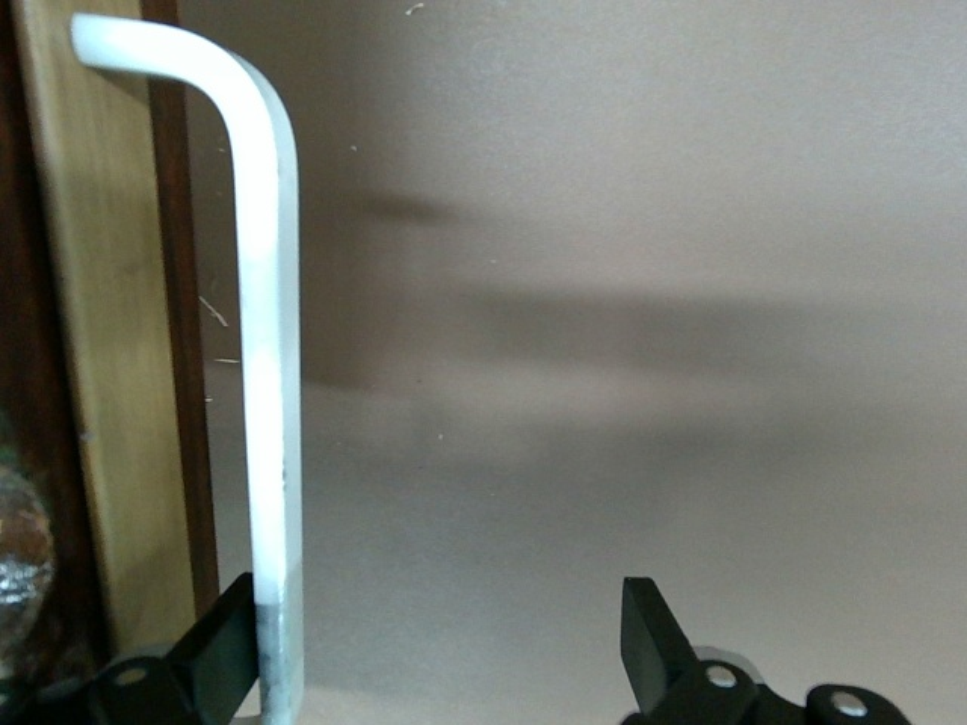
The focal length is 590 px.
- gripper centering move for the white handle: Left: 5.3 centimetres and up: 12.2 centimetres.
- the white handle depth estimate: 9.8 centimetres.
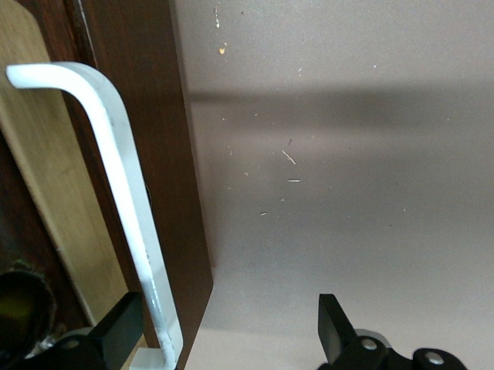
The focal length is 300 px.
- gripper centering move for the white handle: Left: 4.7 centimetres and up: 10.4 centimetres.
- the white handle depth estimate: 9.8 centimetres.
